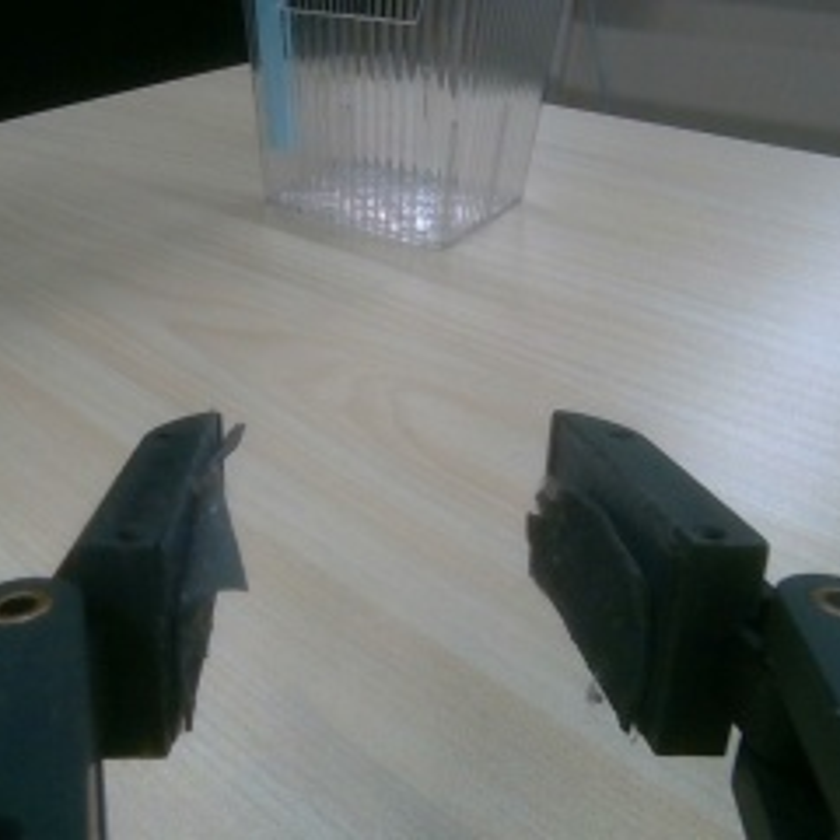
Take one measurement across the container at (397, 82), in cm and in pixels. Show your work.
Actual span ≈ 12.1 cm
Edges: (260, 122), (537, 122)
Apparent span = 537 − 260 = 277 px
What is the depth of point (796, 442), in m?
0.211
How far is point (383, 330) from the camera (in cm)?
26.4
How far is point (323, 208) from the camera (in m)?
0.338
